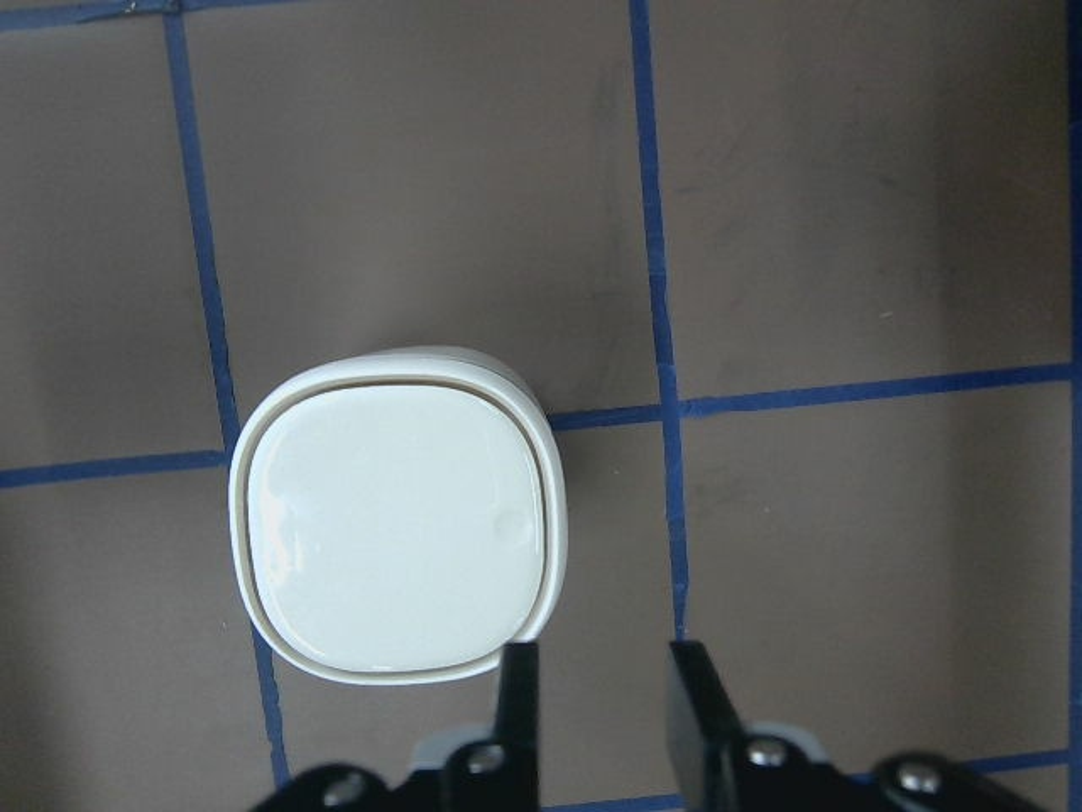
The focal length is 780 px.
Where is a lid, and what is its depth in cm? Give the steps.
Location: (396, 557)
Endpoints: (397, 381), (397, 680)
Apparent size = 680 − 381 = 299 px
Physical size ≈ 12.2 cm
Depth = focal length × physical size / apparent size = 780 × 12.2 / 299 = 31.8 cm
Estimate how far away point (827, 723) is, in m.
0.47
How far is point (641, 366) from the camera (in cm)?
43.4
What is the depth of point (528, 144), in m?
0.41
